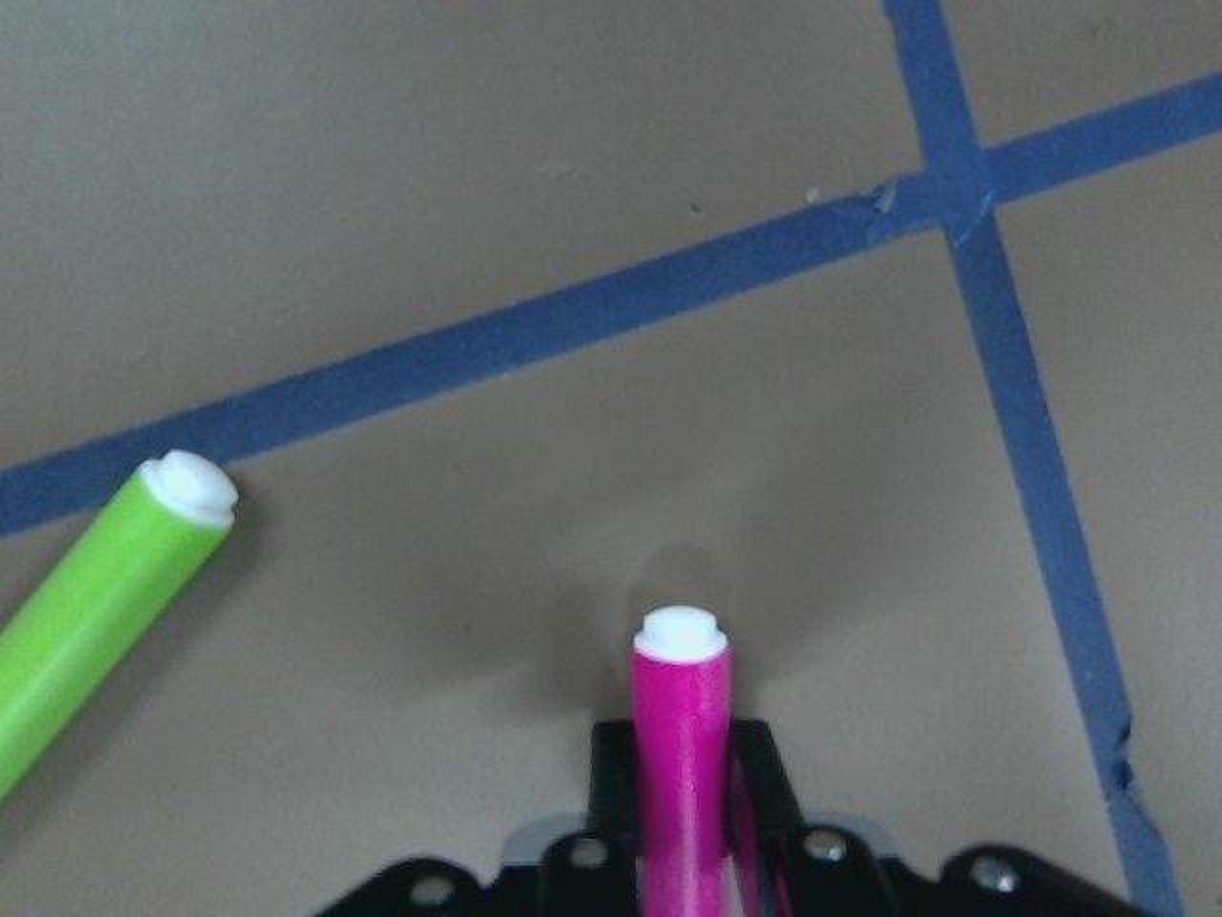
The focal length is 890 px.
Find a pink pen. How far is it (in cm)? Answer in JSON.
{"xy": [682, 767], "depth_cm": 14.0}
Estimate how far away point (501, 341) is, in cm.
14.6
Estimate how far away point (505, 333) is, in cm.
14.6
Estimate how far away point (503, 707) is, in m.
0.150
